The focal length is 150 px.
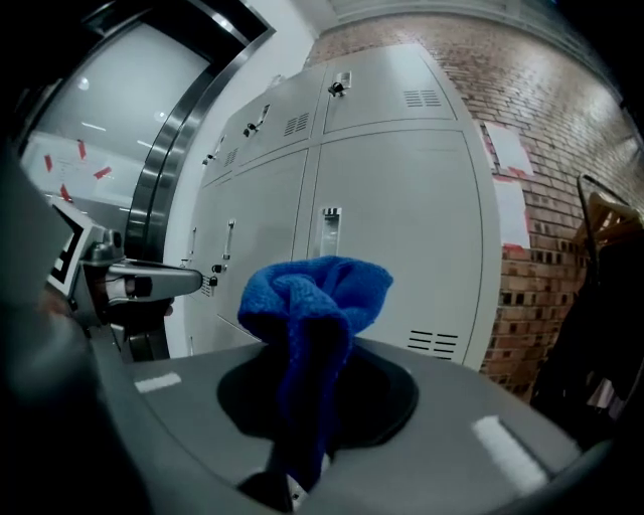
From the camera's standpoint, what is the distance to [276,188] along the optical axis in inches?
12.12

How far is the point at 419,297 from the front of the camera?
0.18 m

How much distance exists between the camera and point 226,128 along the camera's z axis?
534 mm

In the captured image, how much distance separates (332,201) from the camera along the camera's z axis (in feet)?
0.80

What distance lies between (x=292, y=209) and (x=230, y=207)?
23.5 centimetres

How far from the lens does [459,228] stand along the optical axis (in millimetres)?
159

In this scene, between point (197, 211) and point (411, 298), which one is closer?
point (411, 298)

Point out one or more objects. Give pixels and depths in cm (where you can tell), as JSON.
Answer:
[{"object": "cloth", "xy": [314, 301]}, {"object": "doors", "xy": [393, 221], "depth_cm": 20.0}]

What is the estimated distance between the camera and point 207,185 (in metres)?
0.50

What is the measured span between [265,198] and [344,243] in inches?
8.61

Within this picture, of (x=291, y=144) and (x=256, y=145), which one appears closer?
(x=291, y=144)

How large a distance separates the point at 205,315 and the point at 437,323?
1.967ft

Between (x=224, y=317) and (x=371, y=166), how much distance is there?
485mm

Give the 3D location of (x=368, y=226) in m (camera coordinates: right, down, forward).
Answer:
(0.067, -0.044, 0.215)

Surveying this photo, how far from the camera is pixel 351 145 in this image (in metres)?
0.24

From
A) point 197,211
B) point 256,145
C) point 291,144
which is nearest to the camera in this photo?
point 291,144

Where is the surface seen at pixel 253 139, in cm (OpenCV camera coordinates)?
(-22.5, -37.8, 39.0)

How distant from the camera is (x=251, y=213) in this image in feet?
1.11
